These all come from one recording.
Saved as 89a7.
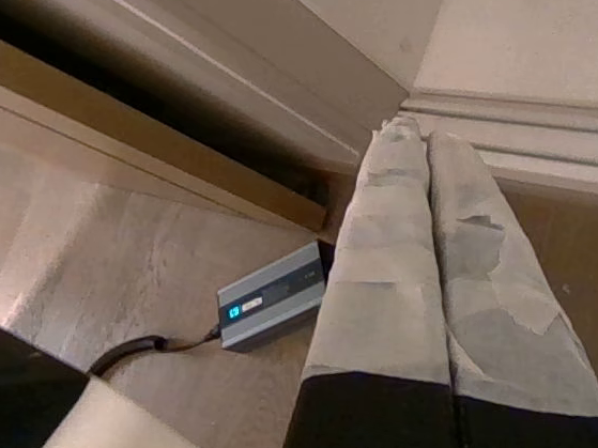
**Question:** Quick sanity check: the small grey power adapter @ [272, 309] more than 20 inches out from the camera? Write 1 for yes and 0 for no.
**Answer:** 1

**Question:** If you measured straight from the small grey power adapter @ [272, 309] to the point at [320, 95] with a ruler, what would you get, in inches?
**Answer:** About 13.9 inches

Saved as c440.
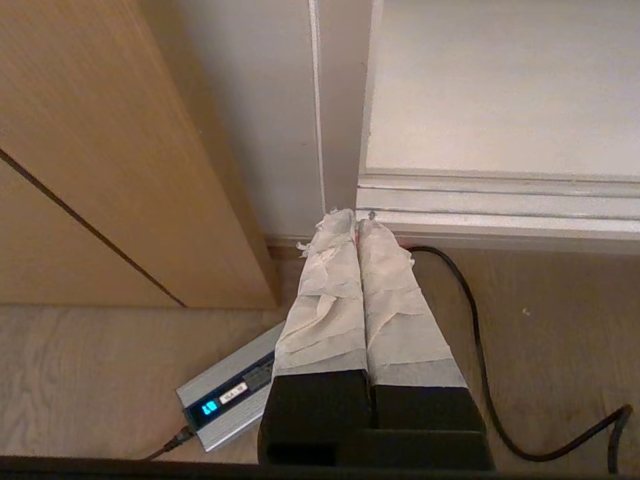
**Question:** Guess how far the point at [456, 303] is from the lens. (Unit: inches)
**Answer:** About 28.8 inches

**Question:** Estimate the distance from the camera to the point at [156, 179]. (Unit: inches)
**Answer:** About 13.8 inches

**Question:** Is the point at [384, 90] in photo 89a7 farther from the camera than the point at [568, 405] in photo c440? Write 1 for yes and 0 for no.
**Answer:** 1

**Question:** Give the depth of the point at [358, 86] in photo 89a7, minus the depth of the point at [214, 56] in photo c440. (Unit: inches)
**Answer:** 21.8 inches

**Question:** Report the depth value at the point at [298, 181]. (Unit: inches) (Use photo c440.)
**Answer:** About 22.4 inches

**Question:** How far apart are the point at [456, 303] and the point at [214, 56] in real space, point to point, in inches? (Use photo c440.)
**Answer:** About 21.5 inches

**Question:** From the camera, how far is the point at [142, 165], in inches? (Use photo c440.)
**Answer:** About 13.0 inches

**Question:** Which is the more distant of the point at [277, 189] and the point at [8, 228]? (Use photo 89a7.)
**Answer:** The point at [8, 228]

